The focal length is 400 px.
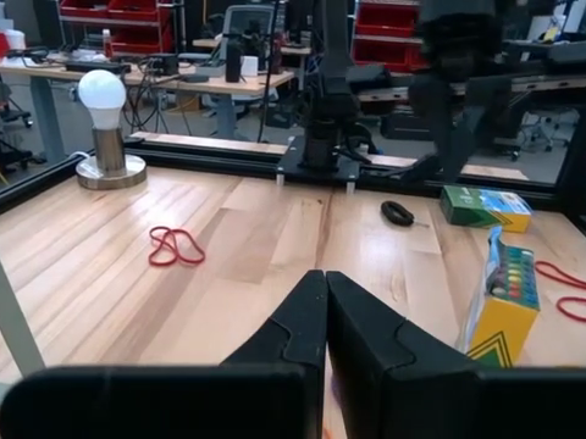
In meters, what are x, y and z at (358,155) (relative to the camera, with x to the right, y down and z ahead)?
(0.106, -0.105, 0.647)

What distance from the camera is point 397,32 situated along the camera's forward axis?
144.85 inches

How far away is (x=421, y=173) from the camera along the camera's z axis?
0.59m

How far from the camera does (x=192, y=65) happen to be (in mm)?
2136

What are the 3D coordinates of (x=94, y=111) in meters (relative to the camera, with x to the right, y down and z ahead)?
(-0.268, -0.146, 0.529)

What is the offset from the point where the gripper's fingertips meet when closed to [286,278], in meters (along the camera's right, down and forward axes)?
(-0.016, 0.038, 0.281)

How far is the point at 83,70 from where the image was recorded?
1944mm

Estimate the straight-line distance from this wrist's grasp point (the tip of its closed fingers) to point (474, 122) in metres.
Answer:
0.24

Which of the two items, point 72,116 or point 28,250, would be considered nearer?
point 28,250

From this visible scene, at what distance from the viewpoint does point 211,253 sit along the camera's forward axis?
1.394ft

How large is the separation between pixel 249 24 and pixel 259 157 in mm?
1972

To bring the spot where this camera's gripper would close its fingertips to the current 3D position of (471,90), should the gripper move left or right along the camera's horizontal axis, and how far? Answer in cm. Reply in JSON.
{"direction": "right", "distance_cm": 12.4}

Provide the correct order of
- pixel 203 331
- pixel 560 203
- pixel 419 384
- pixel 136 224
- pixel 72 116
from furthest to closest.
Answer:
pixel 72 116 → pixel 560 203 → pixel 136 224 → pixel 203 331 → pixel 419 384

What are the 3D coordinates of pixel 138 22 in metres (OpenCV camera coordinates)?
(-1.449, -1.849, 3.682)

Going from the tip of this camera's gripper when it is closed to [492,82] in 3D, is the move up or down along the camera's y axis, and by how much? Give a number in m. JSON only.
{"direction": "up", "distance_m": 0.121}

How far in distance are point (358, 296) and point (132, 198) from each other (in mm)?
512

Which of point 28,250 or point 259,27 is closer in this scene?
point 28,250

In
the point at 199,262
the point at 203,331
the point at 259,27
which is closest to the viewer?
the point at 203,331

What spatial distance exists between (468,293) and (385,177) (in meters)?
0.25

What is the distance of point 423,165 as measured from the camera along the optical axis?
1.922ft

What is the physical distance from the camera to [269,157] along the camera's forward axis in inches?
26.41

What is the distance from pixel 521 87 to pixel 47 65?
2.33m

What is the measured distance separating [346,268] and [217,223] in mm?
171

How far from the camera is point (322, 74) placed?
0.53m

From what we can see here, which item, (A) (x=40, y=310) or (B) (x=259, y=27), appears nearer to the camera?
(A) (x=40, y=310)

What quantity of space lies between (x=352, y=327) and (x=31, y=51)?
9.027 ft

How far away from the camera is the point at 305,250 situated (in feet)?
1.44
